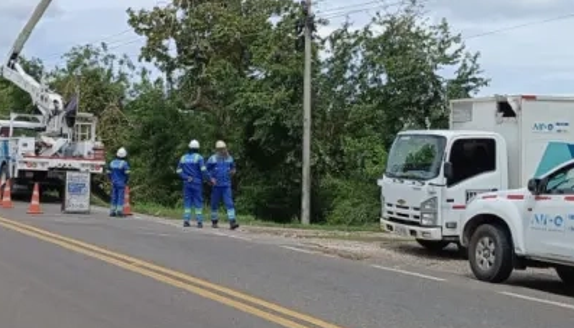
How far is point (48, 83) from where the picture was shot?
153ft

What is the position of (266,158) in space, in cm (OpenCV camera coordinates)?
(-70, -20, 3071)

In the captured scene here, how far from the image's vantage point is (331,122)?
29.3 metres

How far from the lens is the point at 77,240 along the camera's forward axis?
1483 centimetres

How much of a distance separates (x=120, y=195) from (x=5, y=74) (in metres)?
9.53

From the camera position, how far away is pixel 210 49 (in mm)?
33248

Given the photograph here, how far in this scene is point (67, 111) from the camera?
2598 cm

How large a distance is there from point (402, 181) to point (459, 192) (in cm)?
110

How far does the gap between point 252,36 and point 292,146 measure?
4844 millimetres

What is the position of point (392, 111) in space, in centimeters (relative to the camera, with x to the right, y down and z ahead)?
(328, -163, 2830)

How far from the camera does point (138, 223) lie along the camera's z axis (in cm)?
1944

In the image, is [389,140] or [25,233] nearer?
[25,233]

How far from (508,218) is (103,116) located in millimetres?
28952

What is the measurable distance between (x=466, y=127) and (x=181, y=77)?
2008cm

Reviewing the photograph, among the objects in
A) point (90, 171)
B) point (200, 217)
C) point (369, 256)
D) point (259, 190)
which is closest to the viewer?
point (369, 256)

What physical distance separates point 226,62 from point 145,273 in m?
21.3

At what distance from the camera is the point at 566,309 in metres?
9.92

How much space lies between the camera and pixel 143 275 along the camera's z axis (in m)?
11.0

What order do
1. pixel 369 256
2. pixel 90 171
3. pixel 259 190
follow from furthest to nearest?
1. pixel 259 190
2. pixel 90 171
3. pixel 369 256

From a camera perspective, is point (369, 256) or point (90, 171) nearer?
point (369, 256)

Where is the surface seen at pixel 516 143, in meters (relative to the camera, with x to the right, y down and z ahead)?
(3.80, -0.34, 15.19)

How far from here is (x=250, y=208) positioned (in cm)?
3046

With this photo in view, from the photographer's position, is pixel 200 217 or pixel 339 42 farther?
pixel 339 42
